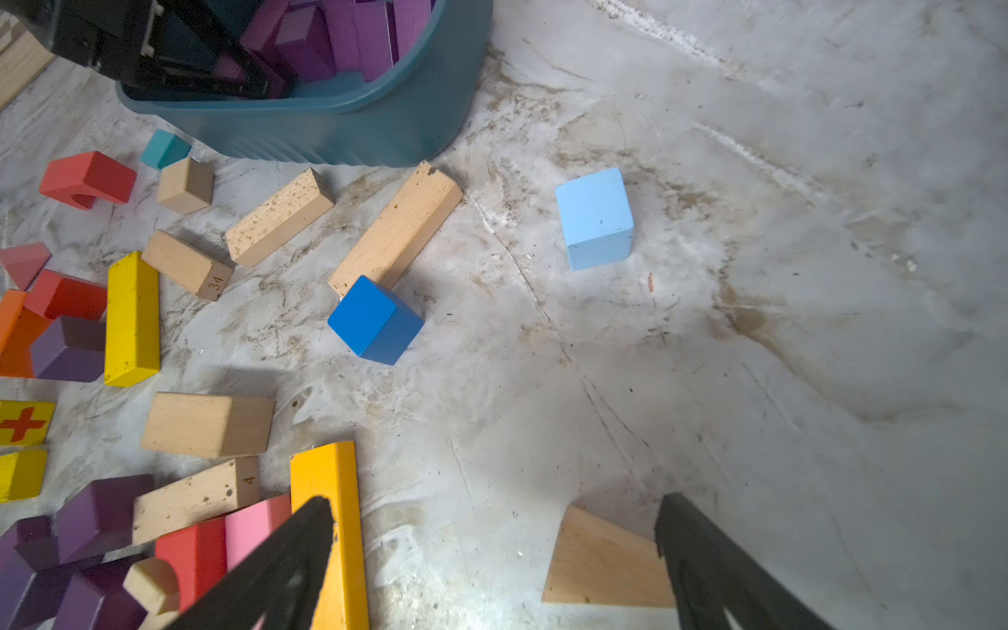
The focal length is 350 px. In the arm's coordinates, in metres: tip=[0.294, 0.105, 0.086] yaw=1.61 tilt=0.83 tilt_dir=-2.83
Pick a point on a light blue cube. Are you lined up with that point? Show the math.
Light blue cube: at (596, 219)
Spot straight below the gripper: (543, 484)
Offset right in the picture ≈ 0.032 m
Offset up in the picture ≈ 0.103 m
Picture right, in the arm's axes = (cos(yaw), sin(yaw)) = (cos(1.61), sin(1.61)) = (-0.039, 0.999)
Picture up, in the arm's axes = (-sin(yaw), cos(yaw)) = (-0.999, -0.039)
Move = offset right × picture right + offset up × picture up = 0.032 × (-0.039, 0.999) + 0.103 × (-0.999, -0.039) = (-0.104, 0.028) m
Goal = tip + move = (0.294, 0.105) + (-0.104, 0.028) = (0.190, 0.133) m
Length of the move = √((-0.104)² + 0.028²) = 0.108 m
Lined up (within 0.02 m)? 0.108 ≥ 0.02, so no
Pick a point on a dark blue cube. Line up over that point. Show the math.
Dark blue cube: at (373, 320)
Spot straight below the gripper: (543, 484)
Offset right in the picture ≈ -0.075 m
Offset up in the picture ≈ 0.069 m
Picture right, in the arm's axes = (cos(yaw), sin(yaw)) = (cos(1.61), sin(1.61)) = (-0.039, 0.999)
Picture up, in the arm's axes = (-sin(yaw), cos(yaw)) = (-0.999, -0.039)
Move = offset right × picture right + offset up × picture up = -0.075 × (-0.039, 0.999) + 0.069 × (-0.999, -0.039) = (-0.066, -0.078) m
Goal = tip + move = (0.294, 0.105) + (-0.066, -0.078) = (0.228, 0.027) m
Length of the move = √((-0.066)² + (-0.078)²) = 0.102 m
Already lined up (within 0.02 m)? 0.102 ≥ 0.02, so no
